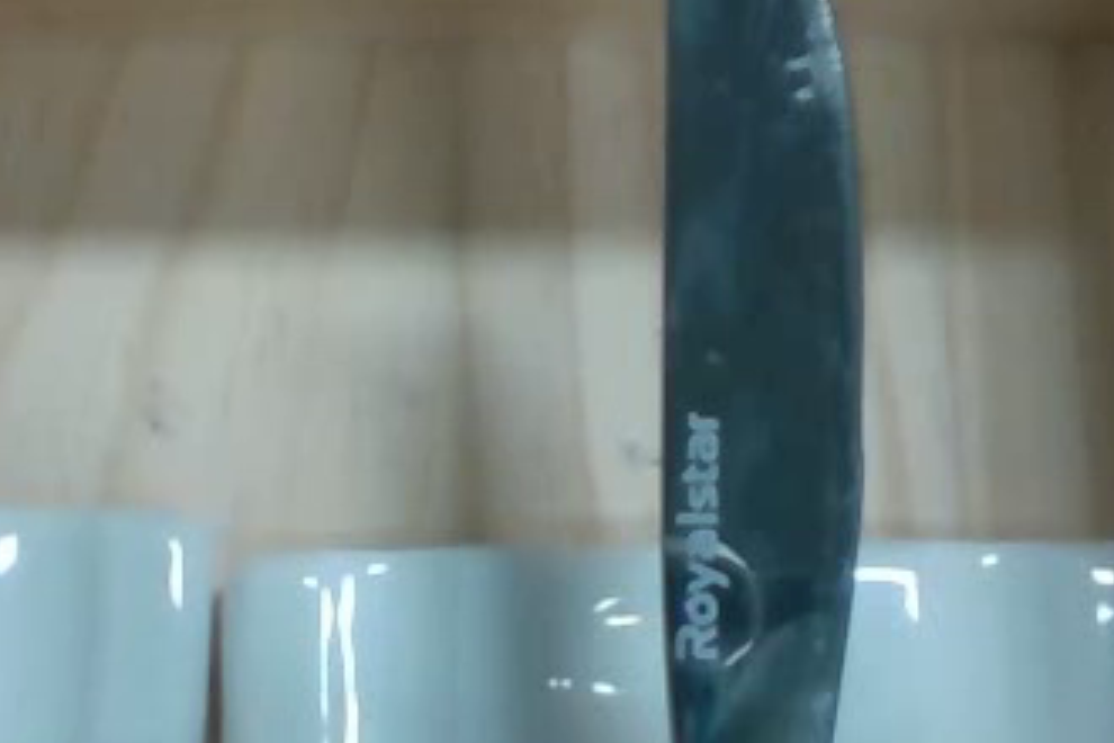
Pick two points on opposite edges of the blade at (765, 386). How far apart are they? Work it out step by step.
Physical size ~ 1.6 cm
Edge pixels: (666, 386), (859, 386)
Size in the image = 859 - 666 = 193 px
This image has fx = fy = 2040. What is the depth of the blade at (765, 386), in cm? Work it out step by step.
Distance from the camera = focal length * physical size / size in the image = 2040 * 1.6 / 193 = 16.9 cm
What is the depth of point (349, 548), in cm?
26.3
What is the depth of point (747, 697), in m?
0.18
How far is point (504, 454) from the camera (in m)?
0.27
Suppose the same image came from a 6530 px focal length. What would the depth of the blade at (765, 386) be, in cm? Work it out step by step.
Distance from the camera = focal length * physical size / size in the image = 6530 * 1.6 / 193 = 54.1 cm
